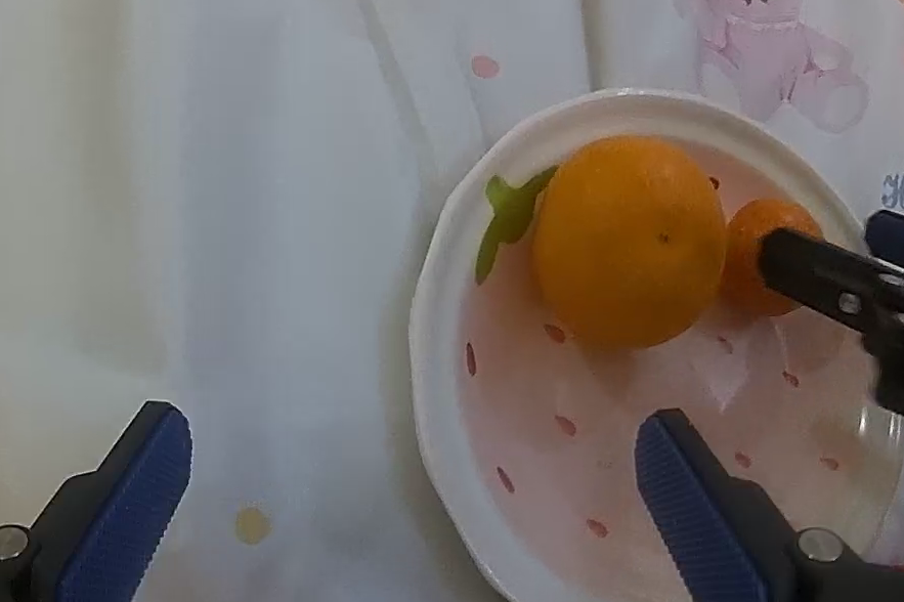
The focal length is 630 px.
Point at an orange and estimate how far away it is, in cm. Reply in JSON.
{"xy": [632, 222], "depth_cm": 16.7}
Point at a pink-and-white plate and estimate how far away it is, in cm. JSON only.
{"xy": [529, 421], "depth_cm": 19.0}
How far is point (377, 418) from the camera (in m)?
0.172
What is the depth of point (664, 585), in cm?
17.1
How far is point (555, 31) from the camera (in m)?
0.236
